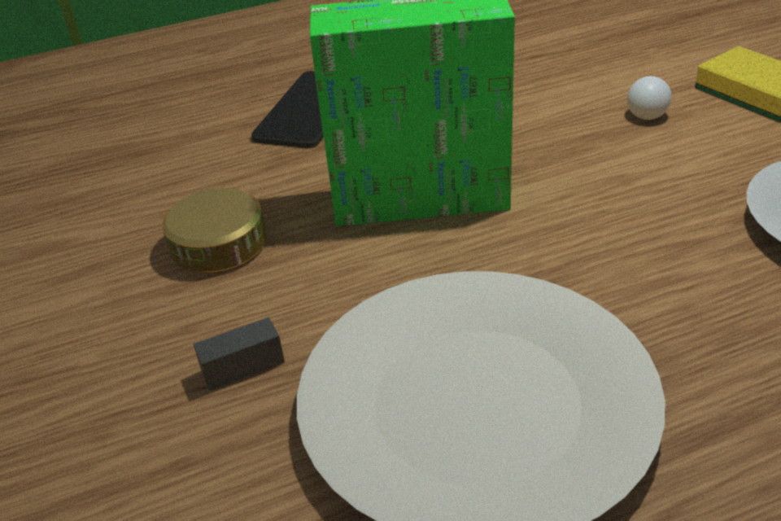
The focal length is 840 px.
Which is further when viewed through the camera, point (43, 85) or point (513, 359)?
point (43, 85)

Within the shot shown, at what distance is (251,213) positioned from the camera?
71.2 cm

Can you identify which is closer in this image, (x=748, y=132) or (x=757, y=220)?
(x=757, y=220)

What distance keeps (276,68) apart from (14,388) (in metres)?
0.530

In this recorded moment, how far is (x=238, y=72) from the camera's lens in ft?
3.317

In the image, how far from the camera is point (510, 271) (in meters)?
0.683

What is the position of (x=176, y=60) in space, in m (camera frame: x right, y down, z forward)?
(-0.267, -0.250, 1.051)

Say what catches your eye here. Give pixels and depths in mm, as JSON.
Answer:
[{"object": "can", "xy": [214, 229], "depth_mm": 698}, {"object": "ball", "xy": [649, 98], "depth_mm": 828}]

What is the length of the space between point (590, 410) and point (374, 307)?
17.6 centimetres

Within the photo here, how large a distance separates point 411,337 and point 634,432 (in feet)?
0.574

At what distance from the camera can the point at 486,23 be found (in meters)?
0.640

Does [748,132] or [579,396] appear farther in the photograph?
[748,132]

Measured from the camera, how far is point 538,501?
1.633 ft

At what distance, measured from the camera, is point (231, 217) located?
2.329 feet

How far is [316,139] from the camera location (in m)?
0.858

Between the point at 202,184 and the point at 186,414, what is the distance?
29.9 centimetres

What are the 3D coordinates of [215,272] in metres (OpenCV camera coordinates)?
(-0.147, 0.010, 0.706)

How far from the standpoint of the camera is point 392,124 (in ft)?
2.259
